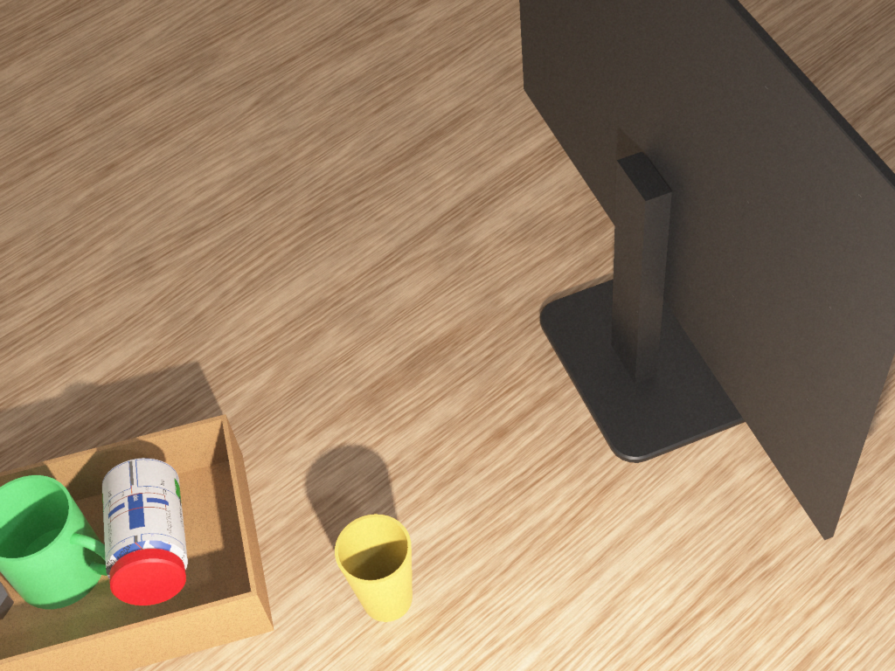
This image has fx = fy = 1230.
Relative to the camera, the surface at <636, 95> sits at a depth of 105 cm.
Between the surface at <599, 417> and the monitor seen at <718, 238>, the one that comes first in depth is the monitor seen at <718, 238>.
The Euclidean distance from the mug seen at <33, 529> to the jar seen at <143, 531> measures 19 cm.
